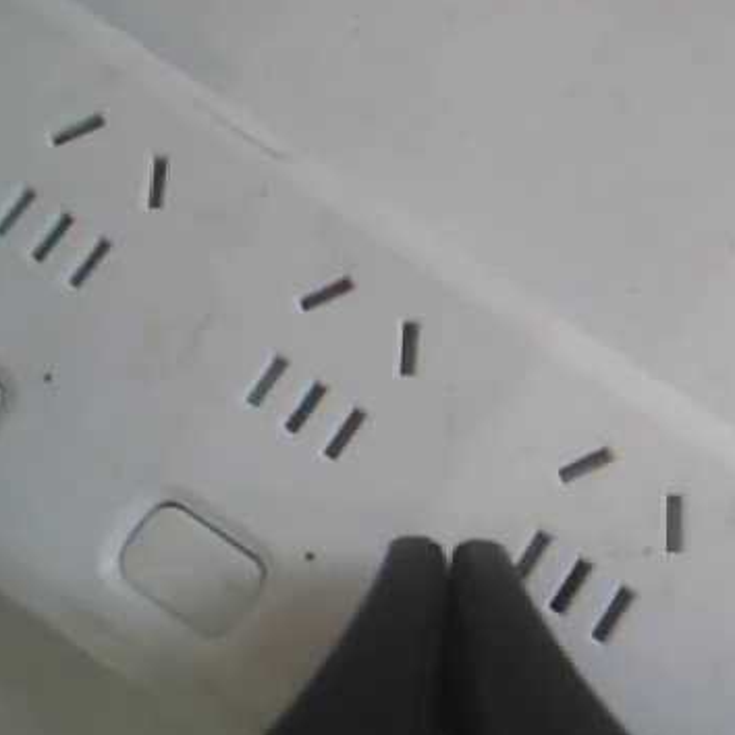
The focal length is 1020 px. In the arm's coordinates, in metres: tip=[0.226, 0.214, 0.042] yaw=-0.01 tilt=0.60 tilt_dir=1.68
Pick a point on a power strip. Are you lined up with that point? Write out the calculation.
Power strip: pixel (160, 374)
Spot straight below the gripper: (465, 676)
Error right in the picture ≈ -0.041 m
Error up in the picture ≈ 0.041 m
Picture right, in the arm's axes = (cos(yaw), sin(yaw)) = (cos(-0.01), sin(-0.01)) = (1.000, -0.010)
Picture up, in the arm's axes = (-sin(yaw), cos(yaw)) = (0.010, 1.000)
Move = error right · picture right + error up · picture up = -0.041 · (1.000, -0.010) + 0.041 · (0.010, 1.000) = (-0.041, 0.041) m
Goal = tip + move = (0.226, 0.214) + (-0.041, 0.041) = (0.185, 0.255) m
Distance to move = √((-0.041)² + 0.041²) = 0.058 m
Lined up (within 0.02 m)? 0.058 ≥ 0.02, so no
